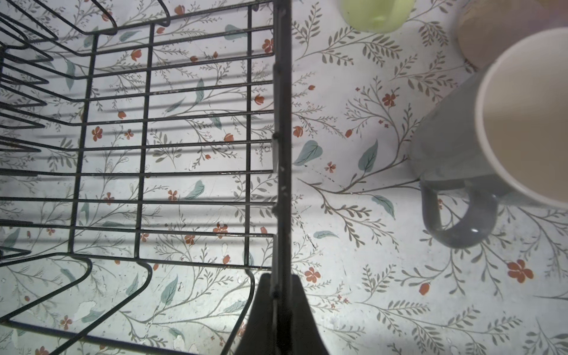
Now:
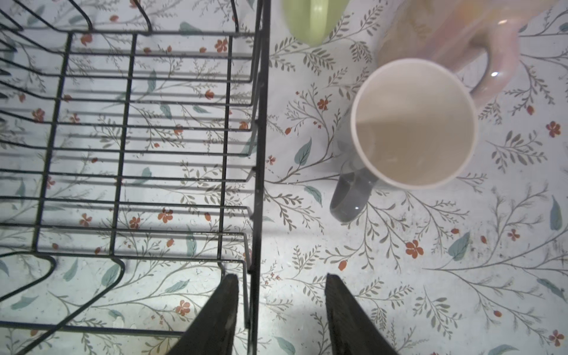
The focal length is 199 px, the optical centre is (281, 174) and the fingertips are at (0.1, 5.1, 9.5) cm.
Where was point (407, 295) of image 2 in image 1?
[514, 328]
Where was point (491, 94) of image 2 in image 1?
out of view
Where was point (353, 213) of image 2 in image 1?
[470, 237]
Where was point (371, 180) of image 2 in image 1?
[497, 193]
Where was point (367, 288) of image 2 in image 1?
[458, 318]
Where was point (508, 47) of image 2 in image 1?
out of view
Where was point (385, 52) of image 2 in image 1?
[466, 31]
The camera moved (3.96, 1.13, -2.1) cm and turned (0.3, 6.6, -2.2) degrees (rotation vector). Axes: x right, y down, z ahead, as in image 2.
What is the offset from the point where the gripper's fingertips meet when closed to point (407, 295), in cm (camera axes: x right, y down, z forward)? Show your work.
In image 1: (514, 328)
Lens distortion: small
Without the rotation = (514, 328) rotated by (-0.3, -6.6, 2.2) degrees = (462, 320)
Disparity in x = 462 - 407 = 55 px
Pixels from centre = 462 - 281 = 181 px
Depth = (focal length * move right - pixels from centre * move ahead) / disparity = (199 * 3.96 - 181 * (-2.1)) / 55 = (788.04 - (-380.1)) / 55 = 1168.14 / 55 = 21.2 cm
Right of the camera ~ 13.5 cm
Down from the camera ~ 12.0 cm
Offset = (right, down, depth) - fingertips = (13.5, 12.0, 21.2) - (0.1, 5.1, 9.5) = (13.4, 6.9, 11.7) cm
Between the fingers? no
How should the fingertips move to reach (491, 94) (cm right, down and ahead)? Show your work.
In image 1: out of view, so can't triangulate
Estimated depth ~ 14.7 cm
Right of the camera ~ 15.6 cm
Down from the camera ~ -5.5 cm
Offset = (right, down, depth) - fingertips = (15.6, -5.5, 14.7) - (0.1, 5.1, 9.5) = (15.5, -10.6, 5.2) cm
Between the fingers? no
